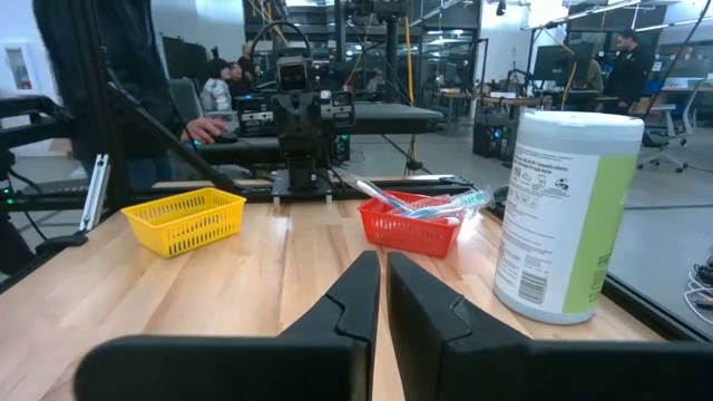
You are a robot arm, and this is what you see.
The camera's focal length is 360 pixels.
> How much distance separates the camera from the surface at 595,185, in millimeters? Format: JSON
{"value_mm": 328}
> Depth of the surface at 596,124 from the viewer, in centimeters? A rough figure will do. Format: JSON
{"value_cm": 31}
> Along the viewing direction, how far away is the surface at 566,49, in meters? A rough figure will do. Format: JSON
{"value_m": 4.15}
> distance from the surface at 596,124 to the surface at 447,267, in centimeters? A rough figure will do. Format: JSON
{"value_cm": 26}
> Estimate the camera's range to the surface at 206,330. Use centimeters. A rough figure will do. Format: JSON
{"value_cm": 37}
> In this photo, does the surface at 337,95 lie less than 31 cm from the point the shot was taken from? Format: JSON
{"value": false}
